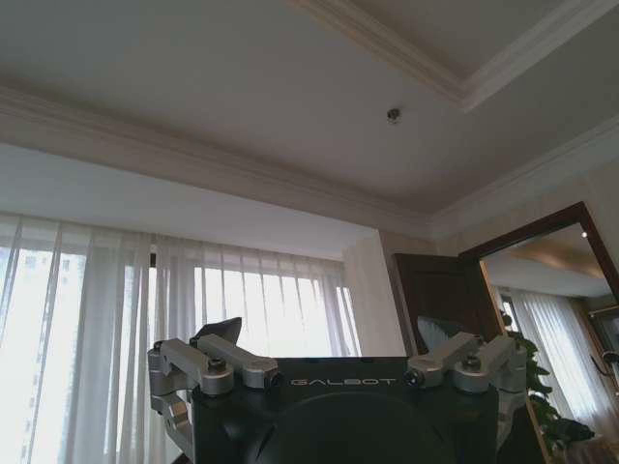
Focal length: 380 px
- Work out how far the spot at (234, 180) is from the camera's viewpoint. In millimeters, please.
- 2146 millimeters
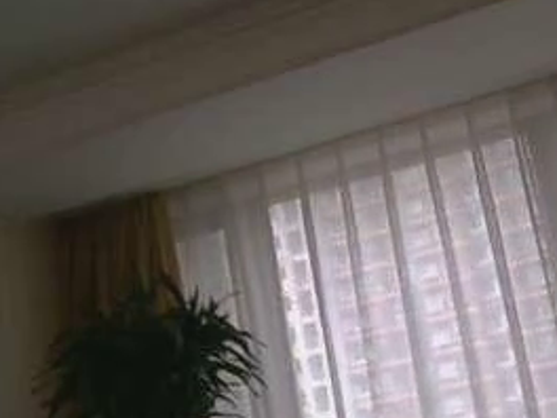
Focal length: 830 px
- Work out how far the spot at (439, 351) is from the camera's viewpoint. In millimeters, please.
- 3152 millimeters
